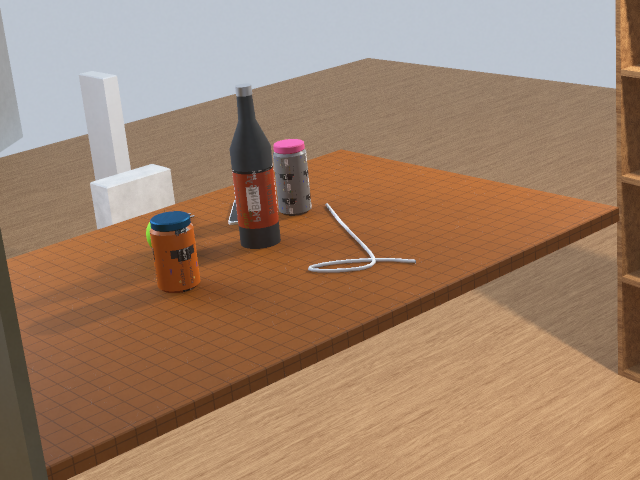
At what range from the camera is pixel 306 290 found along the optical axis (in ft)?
6.600

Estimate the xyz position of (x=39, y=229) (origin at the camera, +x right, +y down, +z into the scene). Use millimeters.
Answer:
(-1286, -48, 5496)

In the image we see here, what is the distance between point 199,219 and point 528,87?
5.150 meters

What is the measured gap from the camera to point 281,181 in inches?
93.23

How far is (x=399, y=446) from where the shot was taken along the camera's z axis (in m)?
3.348

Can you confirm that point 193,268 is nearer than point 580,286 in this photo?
Yes

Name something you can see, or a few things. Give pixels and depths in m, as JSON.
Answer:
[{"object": "jar", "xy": [174, 252], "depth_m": 2.023}]

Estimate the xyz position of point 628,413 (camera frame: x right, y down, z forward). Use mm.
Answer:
(877, 493, 3407)

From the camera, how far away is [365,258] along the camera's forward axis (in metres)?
2.112

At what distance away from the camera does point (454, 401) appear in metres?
3.569

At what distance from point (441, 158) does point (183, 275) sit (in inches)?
160.36

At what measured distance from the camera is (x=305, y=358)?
1.793 metres

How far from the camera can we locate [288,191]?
7.772 ft

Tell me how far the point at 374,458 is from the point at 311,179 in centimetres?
101.5

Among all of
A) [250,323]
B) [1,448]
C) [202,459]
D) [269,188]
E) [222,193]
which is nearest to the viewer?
[1,448]

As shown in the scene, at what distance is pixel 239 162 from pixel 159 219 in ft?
0.714

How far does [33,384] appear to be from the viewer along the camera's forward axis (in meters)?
1.761

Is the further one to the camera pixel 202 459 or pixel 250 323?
pixel 202 459
